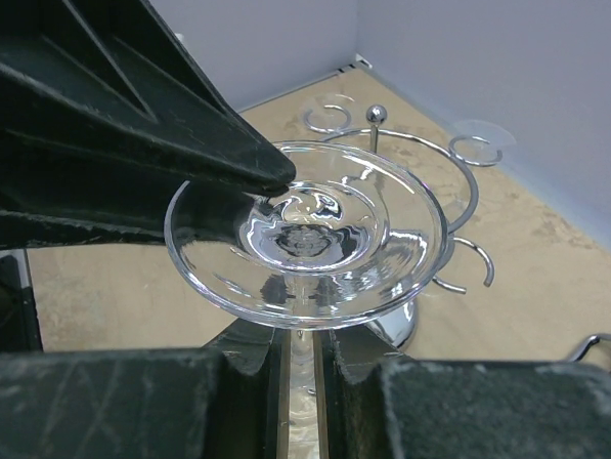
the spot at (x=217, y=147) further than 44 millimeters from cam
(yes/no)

yes

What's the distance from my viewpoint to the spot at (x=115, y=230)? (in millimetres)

The spot at (x=115, y=230) has a depth from the camera of 105 millimeters.

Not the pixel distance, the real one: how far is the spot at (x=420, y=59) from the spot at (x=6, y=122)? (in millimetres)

The 3D distance between the spot at (x=420, y=59) and the spot at (x=6, y=122) comes to 775 millimeters.

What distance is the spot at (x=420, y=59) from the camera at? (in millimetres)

The distance between the camera and the spot at (x=420, y=59) comes out to 746 millimeters.

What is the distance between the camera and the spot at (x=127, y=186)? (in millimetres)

From where the picture was taken, the spot at (x=127, y=186) is about 115 millimeters away.

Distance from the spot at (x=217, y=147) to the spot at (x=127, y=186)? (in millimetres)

The actual distance between the spot at (x=127, y=186) and the spot at (x=217, y=147) is close to 35 millimeters.

